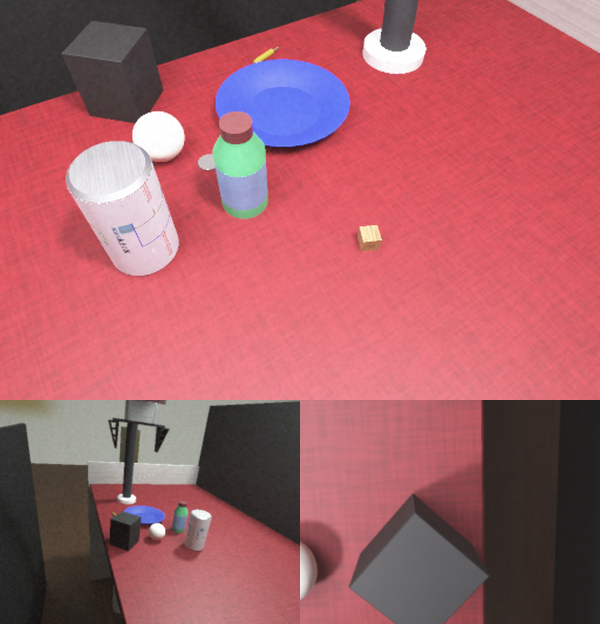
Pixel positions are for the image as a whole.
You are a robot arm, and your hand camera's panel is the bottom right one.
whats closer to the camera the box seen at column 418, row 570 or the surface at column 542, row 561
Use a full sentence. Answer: Depth-wise, of the box seen at column 418, row 570 and the surface at column 542, row 561, the nearer is the box seen at column 418, row 570.
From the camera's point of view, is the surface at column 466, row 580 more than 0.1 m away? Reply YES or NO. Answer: YES
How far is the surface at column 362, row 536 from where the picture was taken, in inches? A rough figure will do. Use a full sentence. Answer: In this image, the depth of the surface at column 362, row 536 is roughly 16 in.
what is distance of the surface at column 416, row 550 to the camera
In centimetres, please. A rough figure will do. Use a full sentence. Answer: The distance between the lens and the surface at column 416, row 550 is 32 cm.
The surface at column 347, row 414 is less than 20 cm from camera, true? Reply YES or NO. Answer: NO
